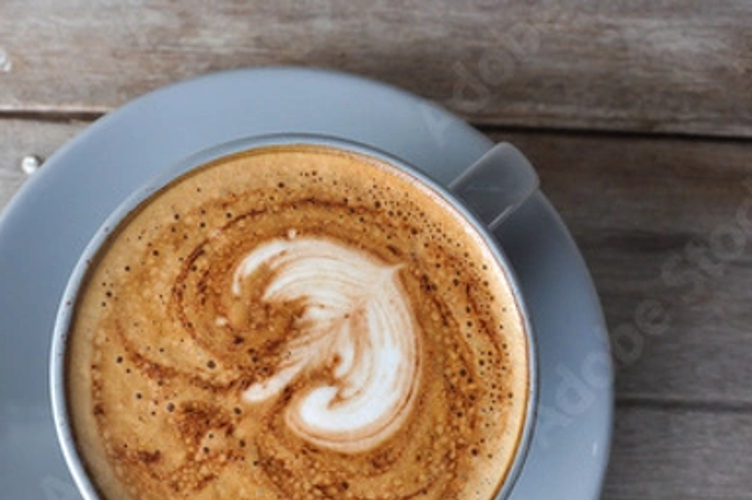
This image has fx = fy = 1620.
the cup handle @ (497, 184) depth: 35 cm
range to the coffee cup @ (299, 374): 35 cm
